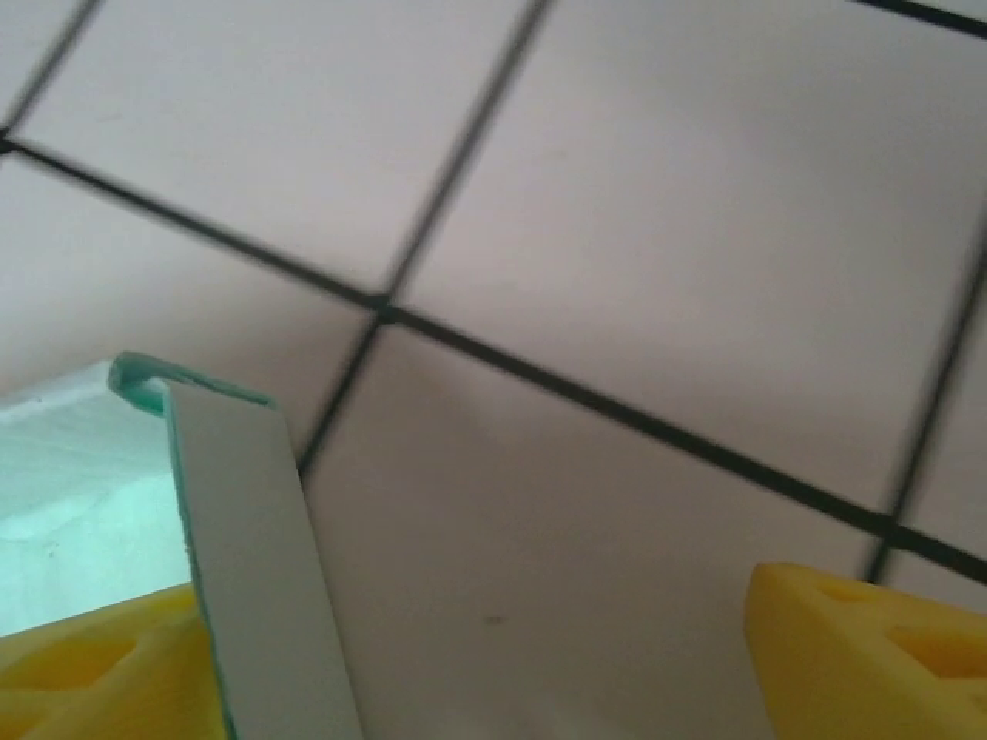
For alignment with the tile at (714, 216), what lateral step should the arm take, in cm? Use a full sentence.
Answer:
The lateral shift required before the jaws line up with the tile at (714, 216) is 4.1 centimetres to the right.
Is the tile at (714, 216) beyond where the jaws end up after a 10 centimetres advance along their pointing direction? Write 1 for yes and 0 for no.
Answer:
0
